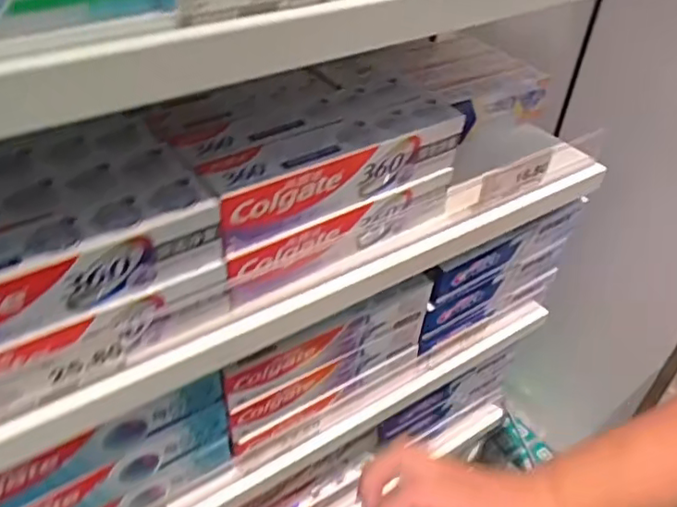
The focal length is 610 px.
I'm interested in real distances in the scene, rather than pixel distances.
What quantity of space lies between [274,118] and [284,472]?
0.389m

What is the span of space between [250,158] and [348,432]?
1.229ft

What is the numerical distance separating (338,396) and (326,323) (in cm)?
13.6

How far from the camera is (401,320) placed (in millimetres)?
618

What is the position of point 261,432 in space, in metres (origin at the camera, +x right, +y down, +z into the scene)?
(-0.075, 0.174, 0.589)

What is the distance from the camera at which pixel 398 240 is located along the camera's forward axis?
53.9 centimetres

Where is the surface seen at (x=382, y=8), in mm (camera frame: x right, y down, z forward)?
(25, -142, 352)

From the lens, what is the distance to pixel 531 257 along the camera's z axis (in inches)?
28.43

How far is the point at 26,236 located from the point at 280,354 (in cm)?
23.9

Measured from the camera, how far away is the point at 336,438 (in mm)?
673

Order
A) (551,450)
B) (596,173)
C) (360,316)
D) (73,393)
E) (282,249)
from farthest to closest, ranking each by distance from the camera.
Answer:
1. (551,450)
2. (596,173)
3. (360,316)
4. (282,249)
5. (73,393)

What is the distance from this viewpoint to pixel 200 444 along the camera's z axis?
0.551 meters

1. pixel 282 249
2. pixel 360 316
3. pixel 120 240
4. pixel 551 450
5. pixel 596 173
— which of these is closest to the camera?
pixel 120 240

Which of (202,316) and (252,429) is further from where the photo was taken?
(252,429)

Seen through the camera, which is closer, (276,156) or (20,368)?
(20,368)

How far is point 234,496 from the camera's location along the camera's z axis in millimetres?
613

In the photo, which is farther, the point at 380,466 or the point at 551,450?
the point at 551,450

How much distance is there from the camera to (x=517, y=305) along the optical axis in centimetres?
77.8

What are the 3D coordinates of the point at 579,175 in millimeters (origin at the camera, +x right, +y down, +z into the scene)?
(259, -84, 652)

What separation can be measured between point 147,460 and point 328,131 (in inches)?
12.45

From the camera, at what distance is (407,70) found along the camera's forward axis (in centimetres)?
66.1

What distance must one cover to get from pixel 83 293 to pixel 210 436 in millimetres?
232

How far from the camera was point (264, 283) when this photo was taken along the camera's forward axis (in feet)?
1.524
